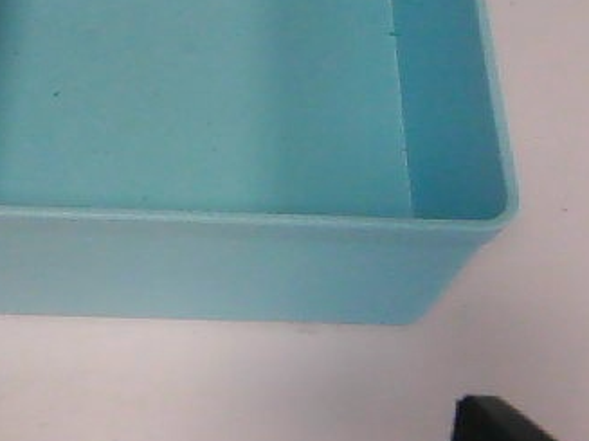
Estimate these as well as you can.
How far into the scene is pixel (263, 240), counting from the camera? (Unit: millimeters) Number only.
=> 311
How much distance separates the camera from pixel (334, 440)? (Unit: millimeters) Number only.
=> 369
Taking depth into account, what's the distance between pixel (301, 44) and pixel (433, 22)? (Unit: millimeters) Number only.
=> 81
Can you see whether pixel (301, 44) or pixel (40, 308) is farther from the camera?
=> pixel (301, 44)
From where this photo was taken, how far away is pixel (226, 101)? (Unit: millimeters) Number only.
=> 445
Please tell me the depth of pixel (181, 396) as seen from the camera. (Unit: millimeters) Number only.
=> 371
